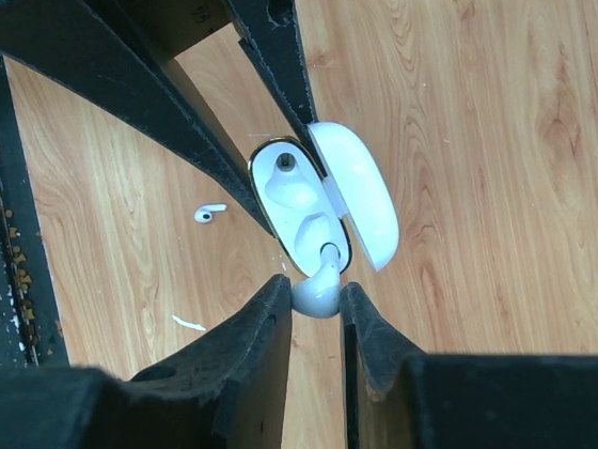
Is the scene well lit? Yes, the scene is bright enough to see the objects and the wood grain clearly.
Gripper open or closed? Closed on an object
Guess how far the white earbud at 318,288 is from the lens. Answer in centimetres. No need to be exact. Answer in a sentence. It's 14 cm away.
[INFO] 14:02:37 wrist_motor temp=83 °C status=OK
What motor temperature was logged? The log gives a wrist motor temperature of 83 °C.
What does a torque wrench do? It lets you tighten a bolt or nut to a specific torque.
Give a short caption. Gripper holding an earbud at its open case
